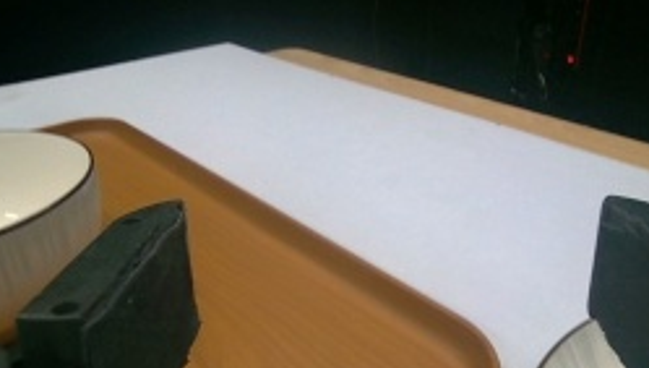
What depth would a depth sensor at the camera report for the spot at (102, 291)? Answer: 67 mm.
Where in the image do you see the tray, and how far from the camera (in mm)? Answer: (340, 343), 230 mm
